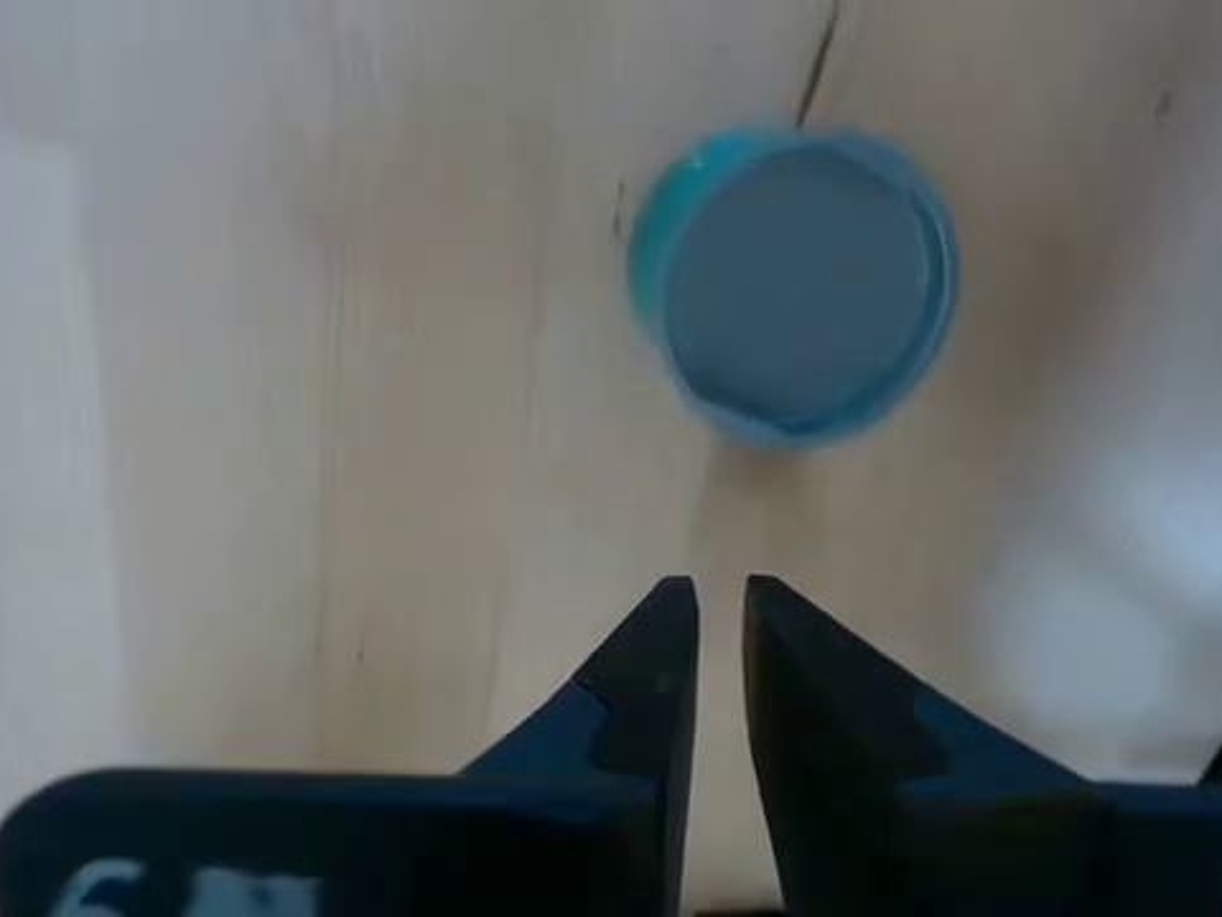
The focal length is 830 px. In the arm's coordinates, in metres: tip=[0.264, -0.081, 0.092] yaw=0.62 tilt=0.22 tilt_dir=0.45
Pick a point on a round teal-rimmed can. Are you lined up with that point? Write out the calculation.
Round teal-rimmed can: pixel (795, 240)
Spot straight below the gripper: (589, 394)
Error right in the image ≈ 0.037 m
Error up in the image ≈ 0.038 m
Image right, in the arm's axes = (cos(yaw), sin(yaw)) = (cos(0.62), sin(0.62)) = (0.814, 0.581)
Image up, in the arm's axes = (-sin(yaw), cos(yaw)) = (-0.581, 0.814)
Move = error right × image right + error up × image up = 0.037 × (0.814, 0.581) + 0.038 × (-0.581, 0.814) = (0.008, 0.052) m
New position = tip + move = (0.264, -0.081) + (0.008, 0.052) = (0.272, -0.029) m
Length of the move = √(0.008² + 0.052²) = 0.053 m
Lined up (within 0.02 m)? 0.053 ≥ 0.02, so no
